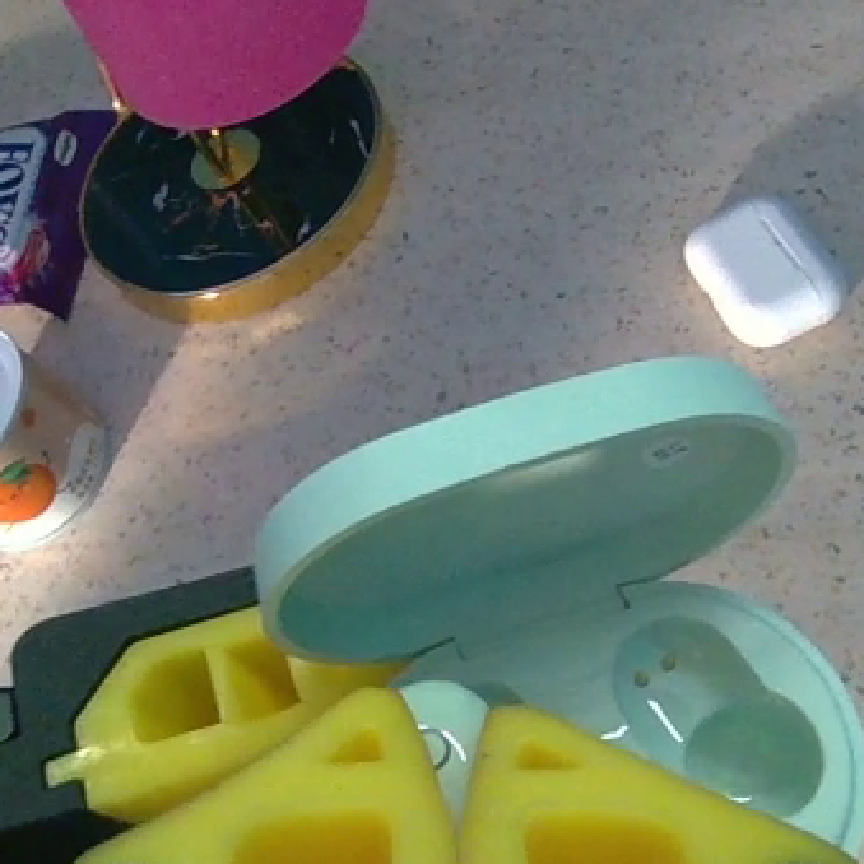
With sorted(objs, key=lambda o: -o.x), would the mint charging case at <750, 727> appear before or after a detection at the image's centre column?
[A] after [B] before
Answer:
[B] before
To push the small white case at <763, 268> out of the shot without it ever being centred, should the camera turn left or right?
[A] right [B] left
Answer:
[B] left
